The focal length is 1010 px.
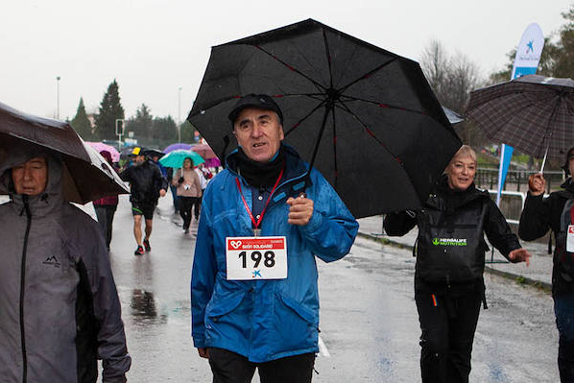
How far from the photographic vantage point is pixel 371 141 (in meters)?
4.78

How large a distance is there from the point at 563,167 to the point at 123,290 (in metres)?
7.68

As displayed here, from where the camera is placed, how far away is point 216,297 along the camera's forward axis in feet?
14.1

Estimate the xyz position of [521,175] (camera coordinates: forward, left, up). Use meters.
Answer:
(42.80, -9.85, 0.67)

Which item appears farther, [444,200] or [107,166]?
[444,200]

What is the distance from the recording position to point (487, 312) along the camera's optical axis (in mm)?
12462

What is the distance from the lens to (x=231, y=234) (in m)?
4.26

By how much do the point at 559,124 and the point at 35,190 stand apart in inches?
162

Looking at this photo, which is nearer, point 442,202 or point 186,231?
point 442,202

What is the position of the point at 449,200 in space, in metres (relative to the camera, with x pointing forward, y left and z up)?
(6.52, -1.04, -0.06)

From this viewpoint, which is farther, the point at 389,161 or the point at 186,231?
the point at 186,231

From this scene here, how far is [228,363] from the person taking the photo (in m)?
4.22

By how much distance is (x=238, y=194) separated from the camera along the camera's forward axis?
4340 mm

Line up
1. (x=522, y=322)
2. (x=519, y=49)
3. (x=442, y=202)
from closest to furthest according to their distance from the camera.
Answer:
(x=442, y=202) < (x=522, y=322) < (x=519, y=49)

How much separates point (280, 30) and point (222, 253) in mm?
1064

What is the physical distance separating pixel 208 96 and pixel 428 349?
2.64m

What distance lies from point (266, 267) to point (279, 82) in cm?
95

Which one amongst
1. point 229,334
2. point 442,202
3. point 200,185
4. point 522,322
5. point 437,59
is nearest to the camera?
point 229,334

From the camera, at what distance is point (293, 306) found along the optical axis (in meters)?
4.23

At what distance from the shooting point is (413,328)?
1117cm

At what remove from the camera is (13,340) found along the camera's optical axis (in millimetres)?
3959

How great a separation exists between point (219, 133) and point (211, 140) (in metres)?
0.06

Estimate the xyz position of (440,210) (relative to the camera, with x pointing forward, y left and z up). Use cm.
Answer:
(651, -98, -12)
